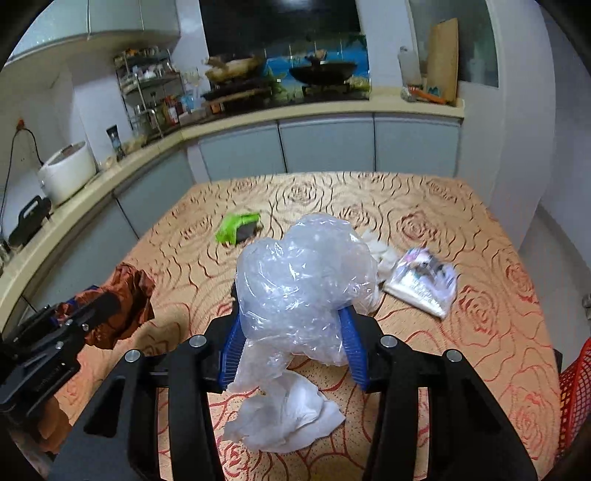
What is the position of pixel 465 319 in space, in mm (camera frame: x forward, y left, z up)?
(169, -170, -76)

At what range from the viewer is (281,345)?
101 millimetres

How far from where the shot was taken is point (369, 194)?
0.368 metres

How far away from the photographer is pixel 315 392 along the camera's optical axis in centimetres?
13.9

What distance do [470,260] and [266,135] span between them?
0.807 meters

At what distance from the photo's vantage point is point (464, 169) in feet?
2.267

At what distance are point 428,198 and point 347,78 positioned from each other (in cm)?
84.2

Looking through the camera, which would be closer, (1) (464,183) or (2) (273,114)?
(1) (464,183)

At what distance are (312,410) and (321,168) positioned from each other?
85.9 centimetres

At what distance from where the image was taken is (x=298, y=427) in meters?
0.122

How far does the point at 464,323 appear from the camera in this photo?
16.6 cm

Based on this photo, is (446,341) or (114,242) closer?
(446,341)

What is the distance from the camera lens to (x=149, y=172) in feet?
2.232

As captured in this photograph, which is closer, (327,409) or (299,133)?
(327,409)

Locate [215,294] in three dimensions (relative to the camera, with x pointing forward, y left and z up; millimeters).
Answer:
(253, 92, -61)

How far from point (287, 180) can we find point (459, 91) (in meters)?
0.815

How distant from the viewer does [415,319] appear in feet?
0.612
